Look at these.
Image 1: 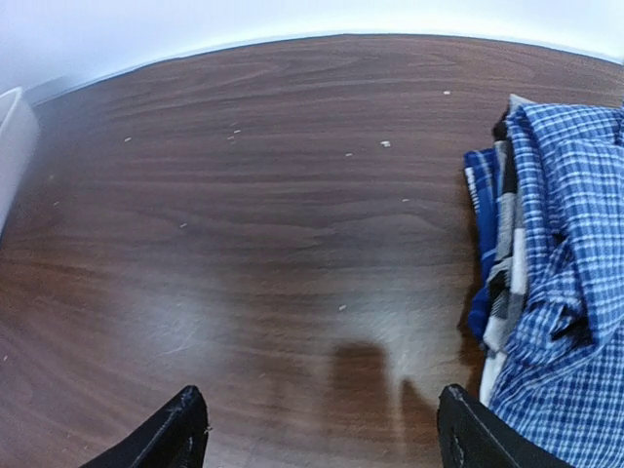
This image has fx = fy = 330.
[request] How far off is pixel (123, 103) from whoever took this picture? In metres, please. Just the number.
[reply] 0.355
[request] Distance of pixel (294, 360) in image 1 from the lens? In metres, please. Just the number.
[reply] 0.208
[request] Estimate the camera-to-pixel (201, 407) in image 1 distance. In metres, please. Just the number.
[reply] 0.089
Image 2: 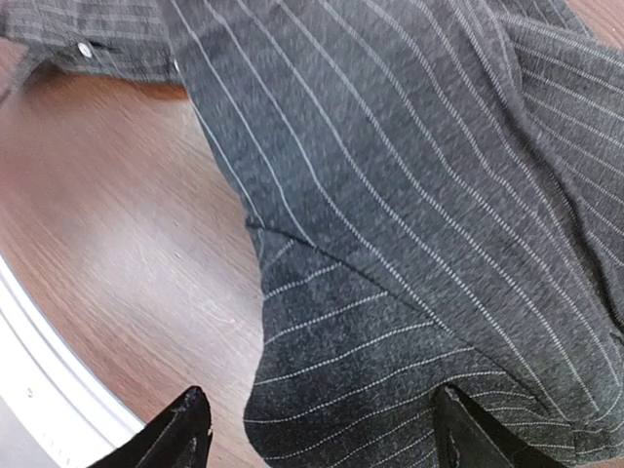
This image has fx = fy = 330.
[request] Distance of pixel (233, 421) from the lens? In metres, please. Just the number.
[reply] 0.179
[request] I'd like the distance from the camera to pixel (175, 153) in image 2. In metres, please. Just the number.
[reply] 0.192
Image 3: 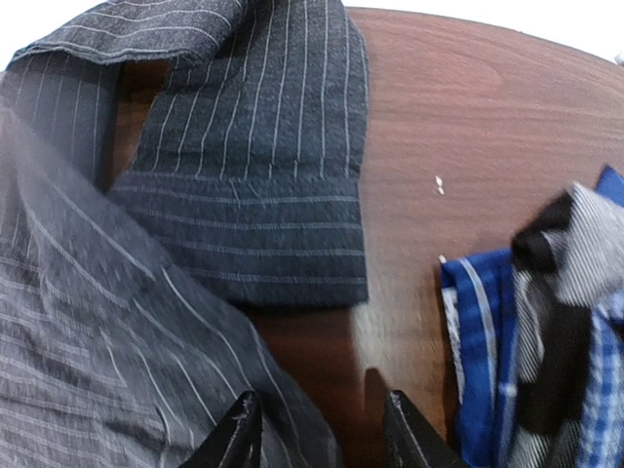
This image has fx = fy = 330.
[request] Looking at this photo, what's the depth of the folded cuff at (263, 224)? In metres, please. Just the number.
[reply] 0.139
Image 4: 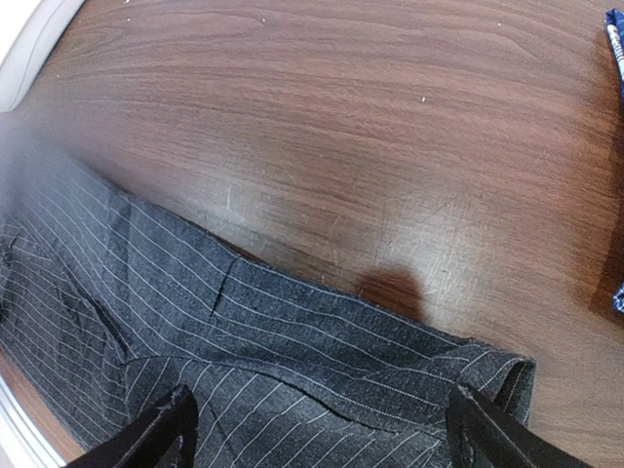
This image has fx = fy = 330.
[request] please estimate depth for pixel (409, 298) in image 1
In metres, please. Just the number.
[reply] 0.211
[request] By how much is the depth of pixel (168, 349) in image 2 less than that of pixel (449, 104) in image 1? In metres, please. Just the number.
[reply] 0.080
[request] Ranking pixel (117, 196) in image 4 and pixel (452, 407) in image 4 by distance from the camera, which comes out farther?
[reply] pixel (117, 196) in image 4
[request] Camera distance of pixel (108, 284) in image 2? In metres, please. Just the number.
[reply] 0.191
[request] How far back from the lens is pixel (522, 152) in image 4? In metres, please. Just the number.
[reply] 0.160
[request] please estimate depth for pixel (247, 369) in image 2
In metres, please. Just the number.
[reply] 0.181
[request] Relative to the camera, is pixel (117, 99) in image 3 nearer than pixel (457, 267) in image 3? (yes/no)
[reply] no
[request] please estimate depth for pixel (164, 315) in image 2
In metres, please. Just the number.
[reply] 0.186
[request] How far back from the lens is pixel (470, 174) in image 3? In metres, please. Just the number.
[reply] 0.150
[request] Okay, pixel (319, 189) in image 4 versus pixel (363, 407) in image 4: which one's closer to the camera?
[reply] pixel (363, 407) in image 4
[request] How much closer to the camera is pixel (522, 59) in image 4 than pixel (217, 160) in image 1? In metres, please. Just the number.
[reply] 0.116
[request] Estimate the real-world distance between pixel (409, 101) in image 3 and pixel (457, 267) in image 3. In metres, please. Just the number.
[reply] 0.092
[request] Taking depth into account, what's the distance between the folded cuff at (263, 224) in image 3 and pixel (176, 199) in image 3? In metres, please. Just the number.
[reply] 0.043
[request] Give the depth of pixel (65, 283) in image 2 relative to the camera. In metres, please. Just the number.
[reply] 0.194
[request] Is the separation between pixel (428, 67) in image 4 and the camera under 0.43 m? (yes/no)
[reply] yes
